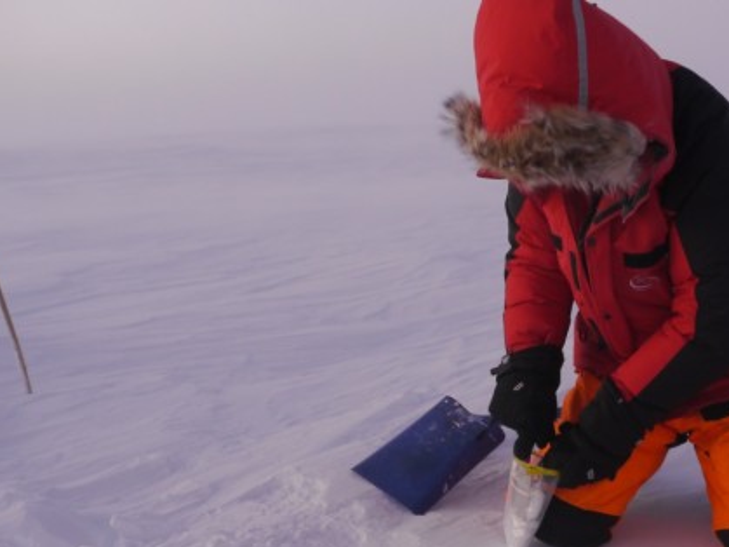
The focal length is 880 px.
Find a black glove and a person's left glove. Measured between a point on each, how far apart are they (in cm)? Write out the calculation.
Black glove: at (597, 439), depth: about 167.1 cm
Person's left glove: at (528, 396), depth: about 175.9 cm
Offset in the image plane: about 14.8 cm
Depth offset = 175.9 - 167.1 = 8.8 cm
Distance = sqrt(offset in the image plane^2 + depth offset^2) = sqrt(14.8^2 + 8.8^2) = 17.2 cm
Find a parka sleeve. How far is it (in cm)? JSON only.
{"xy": [714, 246], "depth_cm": 148.8}
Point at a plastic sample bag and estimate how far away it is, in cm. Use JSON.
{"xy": [526, 504], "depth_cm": 173.5}
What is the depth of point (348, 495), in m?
1.94
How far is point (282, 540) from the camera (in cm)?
178.3
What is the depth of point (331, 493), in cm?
194.1
